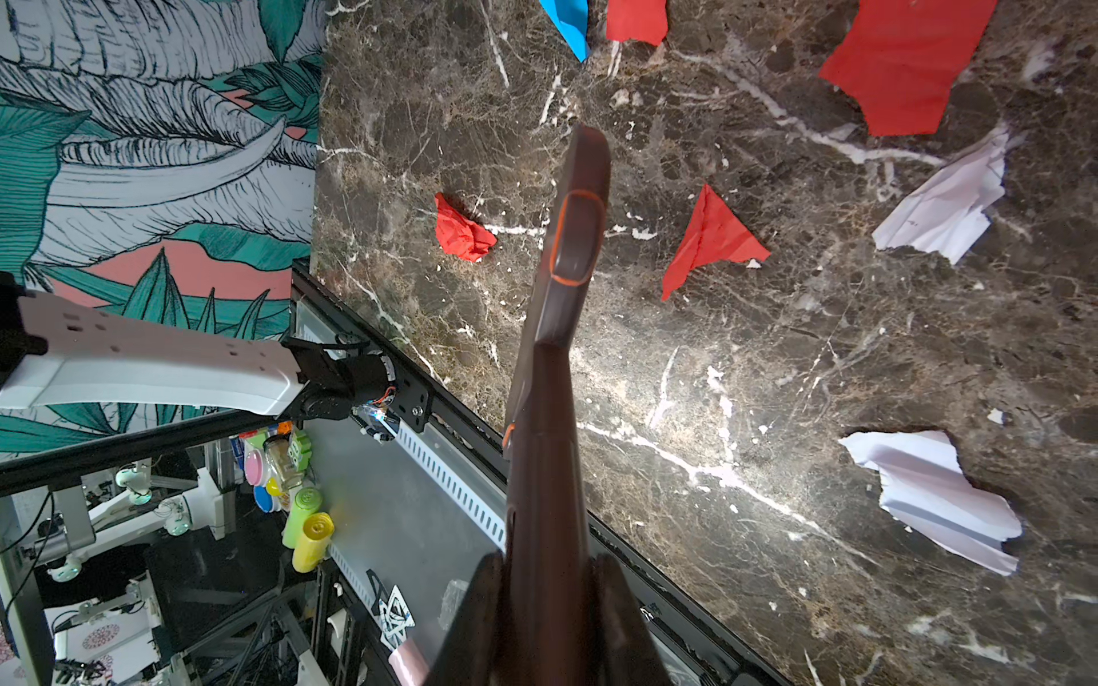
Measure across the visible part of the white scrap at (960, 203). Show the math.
True size: about 4.0 cm
Endpoints: (931, 177), (986, 227)
Apparent size = sqrt((986 - 931)^2 + (227 - 177)^2) = 74 px
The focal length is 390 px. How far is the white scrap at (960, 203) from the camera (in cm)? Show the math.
Distance from the camera = focal length * true size / apparent size = 390 * 4.0 / 74 = 21.1 cm
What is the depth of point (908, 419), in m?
0.23
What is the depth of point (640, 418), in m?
0.34
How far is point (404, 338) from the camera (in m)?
0.53
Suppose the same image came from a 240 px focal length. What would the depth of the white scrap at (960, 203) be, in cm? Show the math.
Distance from the camera = focal length * true size / apparent size = 240 * 4.0 / 74 = 13.0 cm
